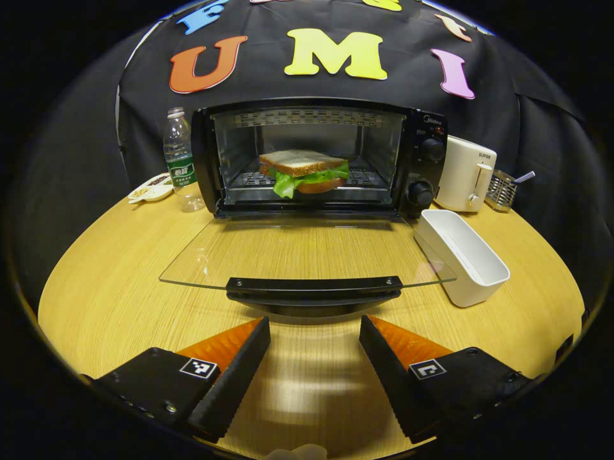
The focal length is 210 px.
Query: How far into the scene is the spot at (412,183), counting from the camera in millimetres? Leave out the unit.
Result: 244
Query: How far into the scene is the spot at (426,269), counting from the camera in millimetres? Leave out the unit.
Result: 208
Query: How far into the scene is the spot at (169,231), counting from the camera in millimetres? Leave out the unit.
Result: 289
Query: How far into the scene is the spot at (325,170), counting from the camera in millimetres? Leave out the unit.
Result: 264
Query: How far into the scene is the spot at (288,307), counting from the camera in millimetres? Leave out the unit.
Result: 140
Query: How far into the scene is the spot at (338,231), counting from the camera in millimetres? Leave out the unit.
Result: 278
